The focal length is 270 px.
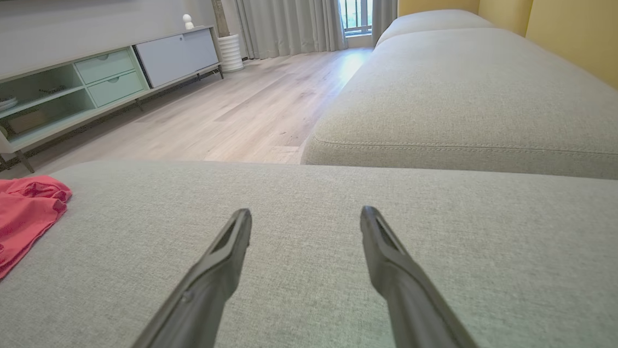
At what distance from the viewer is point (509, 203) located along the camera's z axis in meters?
0.22

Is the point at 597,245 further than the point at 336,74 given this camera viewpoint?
No

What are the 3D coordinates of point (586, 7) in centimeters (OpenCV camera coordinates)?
(70.4, -42.3, 68.5)

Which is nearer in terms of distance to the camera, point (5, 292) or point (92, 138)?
point (5, 292)

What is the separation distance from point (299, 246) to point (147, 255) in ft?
0.41

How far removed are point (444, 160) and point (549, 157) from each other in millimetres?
128

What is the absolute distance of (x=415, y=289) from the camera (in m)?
0.07

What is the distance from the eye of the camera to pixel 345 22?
3318 millimetres

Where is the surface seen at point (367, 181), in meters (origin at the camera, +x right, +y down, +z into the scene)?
(0.059, 0.008, 0.275)

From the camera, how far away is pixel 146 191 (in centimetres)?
31.2

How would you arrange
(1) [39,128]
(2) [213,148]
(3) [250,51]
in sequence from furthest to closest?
1. (3) [250,51]
2. (1) [39,128]
3. (2) [213,148]

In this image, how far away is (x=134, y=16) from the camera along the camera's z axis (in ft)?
7.51

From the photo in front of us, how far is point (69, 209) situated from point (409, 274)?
0.38m

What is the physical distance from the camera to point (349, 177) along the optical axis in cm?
29.0

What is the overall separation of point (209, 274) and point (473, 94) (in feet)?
1.72

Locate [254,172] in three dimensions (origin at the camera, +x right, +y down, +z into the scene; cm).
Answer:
(-6.5, -0.1, 32.5)

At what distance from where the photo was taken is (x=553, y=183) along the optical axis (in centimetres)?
24.0

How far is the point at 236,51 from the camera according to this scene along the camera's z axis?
307.8 cm

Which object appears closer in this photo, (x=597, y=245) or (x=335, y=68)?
(x=597, y=245)

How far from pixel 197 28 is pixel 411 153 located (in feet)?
8.81

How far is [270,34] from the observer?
3.54 m

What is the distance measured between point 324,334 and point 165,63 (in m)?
2.57

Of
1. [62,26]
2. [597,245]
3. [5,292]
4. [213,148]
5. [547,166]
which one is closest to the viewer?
[597,245]
